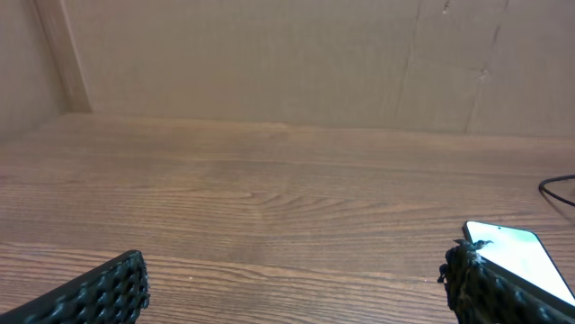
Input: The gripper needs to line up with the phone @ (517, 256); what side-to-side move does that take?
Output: Right by 24.2 centimeters
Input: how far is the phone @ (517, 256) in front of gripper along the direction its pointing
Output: 16.0 centimeters
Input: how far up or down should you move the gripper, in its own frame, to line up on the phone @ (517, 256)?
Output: Down by 15.1 centimeters
